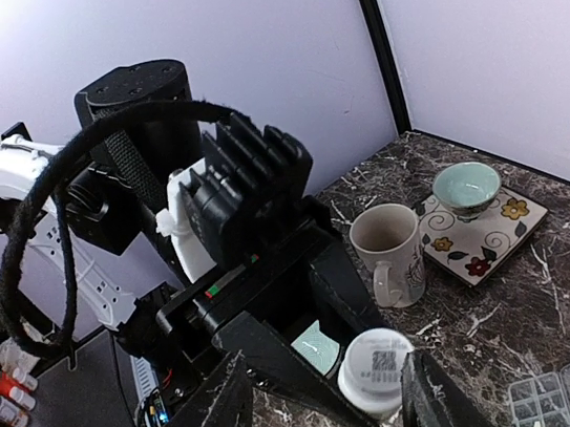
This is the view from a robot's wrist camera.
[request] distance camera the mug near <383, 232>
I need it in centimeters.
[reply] 50 centimeters
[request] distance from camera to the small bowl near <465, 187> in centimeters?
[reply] 60 centimeters
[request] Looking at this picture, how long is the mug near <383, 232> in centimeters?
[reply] 14 centimeters
